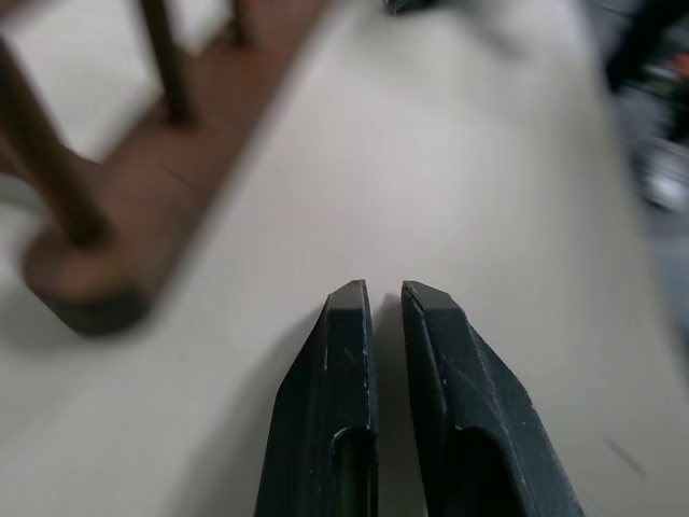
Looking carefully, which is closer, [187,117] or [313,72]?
[187,117]

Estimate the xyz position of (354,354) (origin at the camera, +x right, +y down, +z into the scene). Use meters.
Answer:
(0.002, 0.015, 0.068)

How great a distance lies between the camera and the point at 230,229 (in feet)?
0.38

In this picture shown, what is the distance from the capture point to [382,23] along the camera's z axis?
178 millimetres

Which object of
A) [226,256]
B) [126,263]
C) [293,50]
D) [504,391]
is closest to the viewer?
[504,391]

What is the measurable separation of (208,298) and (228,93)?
0.220 feet

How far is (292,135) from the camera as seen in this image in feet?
0.48

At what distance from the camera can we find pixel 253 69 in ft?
0.46

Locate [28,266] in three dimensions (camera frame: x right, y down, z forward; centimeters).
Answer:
(-6.2, 0.1, 8.3)

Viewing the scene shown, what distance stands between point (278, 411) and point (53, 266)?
0.181 ft

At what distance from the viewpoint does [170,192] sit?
0.335ft

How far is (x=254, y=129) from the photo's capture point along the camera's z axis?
14.1 centimetres

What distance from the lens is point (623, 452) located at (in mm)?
92

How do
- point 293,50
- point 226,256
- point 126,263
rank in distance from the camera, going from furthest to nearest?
point 293,50 → point 226,256 → point 126,263

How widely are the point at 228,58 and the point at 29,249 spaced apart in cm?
8.9

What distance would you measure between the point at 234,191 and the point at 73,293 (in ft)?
0.18

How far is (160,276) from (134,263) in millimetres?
10

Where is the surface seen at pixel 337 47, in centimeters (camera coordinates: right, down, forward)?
(-0.3, -9.4, 18.7)

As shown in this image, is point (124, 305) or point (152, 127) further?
point (152, 127)

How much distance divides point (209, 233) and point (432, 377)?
0.07m

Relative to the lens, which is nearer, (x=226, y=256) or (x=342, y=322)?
(x=342, y=322)

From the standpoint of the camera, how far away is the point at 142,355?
0.09 m

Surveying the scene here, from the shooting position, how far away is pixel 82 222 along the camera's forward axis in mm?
82
